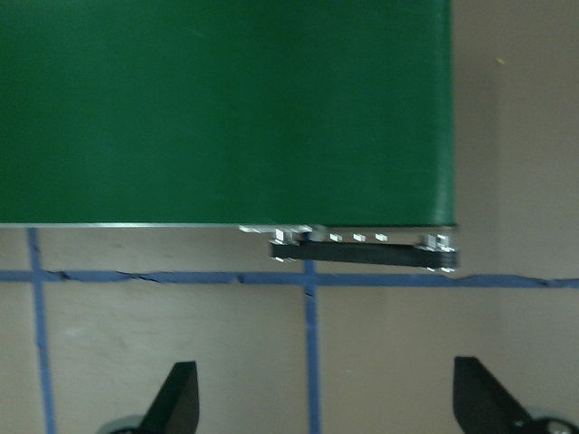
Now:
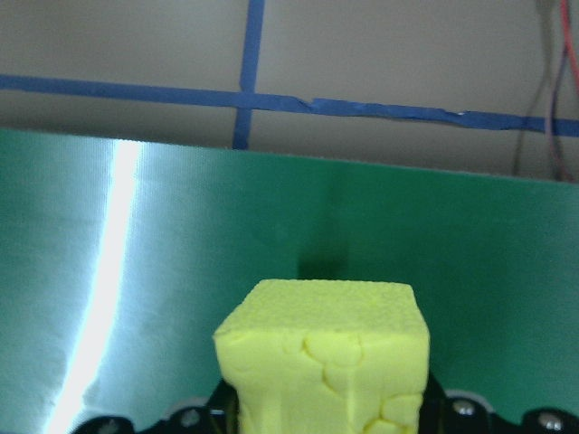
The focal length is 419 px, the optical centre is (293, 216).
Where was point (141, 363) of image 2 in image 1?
out of view
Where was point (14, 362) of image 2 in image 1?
out of view
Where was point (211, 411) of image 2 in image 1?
on the gripper
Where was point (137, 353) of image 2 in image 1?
out of view
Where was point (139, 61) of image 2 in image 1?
out of view
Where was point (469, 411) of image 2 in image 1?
on the gripper
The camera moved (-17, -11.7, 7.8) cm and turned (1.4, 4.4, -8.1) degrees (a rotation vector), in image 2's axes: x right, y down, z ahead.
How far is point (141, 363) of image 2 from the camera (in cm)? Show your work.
In image 1: out of view, so can't triangulate
Estimated depth ≈ 19.8 cm
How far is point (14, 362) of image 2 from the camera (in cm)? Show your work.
In image 1: out of view, so can't triangulate
Estimated depth ≈ 20.1 cm
